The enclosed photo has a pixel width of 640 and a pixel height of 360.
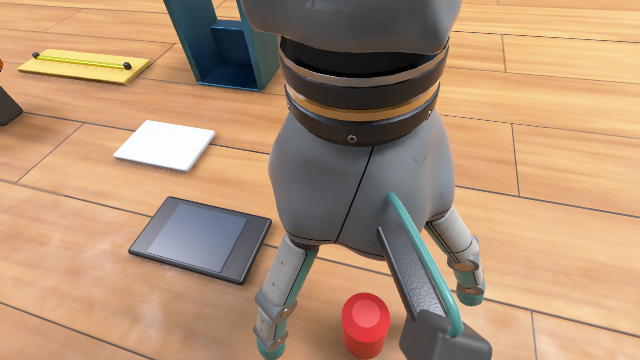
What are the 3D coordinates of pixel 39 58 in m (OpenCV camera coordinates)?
(-0.558, -0.242, 0.645)

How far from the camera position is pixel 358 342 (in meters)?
0.234

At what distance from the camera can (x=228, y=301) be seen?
313mm

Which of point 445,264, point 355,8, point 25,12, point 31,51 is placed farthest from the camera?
point 25,12

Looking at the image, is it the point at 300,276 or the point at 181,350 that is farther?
the point at 181,350

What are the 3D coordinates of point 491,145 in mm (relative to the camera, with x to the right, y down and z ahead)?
(223, -45, 420)

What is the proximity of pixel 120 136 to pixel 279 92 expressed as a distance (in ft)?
0.823

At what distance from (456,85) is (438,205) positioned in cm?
42.8

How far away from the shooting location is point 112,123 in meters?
0.511

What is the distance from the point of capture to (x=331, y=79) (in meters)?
0.097

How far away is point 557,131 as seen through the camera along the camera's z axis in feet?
1.404

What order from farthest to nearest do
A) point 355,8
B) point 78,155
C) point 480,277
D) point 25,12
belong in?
point 25,12, point 78,155, point 480,277, point 355,8

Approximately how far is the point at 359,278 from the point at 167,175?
0.284m

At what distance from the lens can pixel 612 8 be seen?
634 millimetres

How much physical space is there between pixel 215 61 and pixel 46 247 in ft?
1.252

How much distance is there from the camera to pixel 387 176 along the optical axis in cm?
12.1

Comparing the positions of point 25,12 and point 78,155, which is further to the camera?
point 25,12

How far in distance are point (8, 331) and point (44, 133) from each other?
1.061ft

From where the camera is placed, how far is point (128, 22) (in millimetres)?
763

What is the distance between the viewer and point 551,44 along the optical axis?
22.29 inches

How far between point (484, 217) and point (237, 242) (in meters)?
0.268

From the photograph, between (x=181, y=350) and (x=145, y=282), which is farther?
(x=145, y=282)

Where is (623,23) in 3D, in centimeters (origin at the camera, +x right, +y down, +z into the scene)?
(55.7, -28.7, 59.4)
